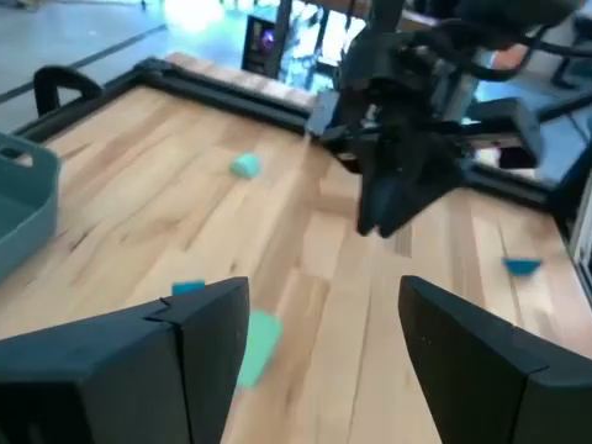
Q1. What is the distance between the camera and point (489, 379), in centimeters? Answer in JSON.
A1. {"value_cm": 6.6}

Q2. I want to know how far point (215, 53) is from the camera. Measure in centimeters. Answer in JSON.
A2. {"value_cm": 314.4}

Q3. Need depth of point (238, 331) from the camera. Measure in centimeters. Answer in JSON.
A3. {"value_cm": 9.0}

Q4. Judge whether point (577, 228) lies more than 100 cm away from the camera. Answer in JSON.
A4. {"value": false}

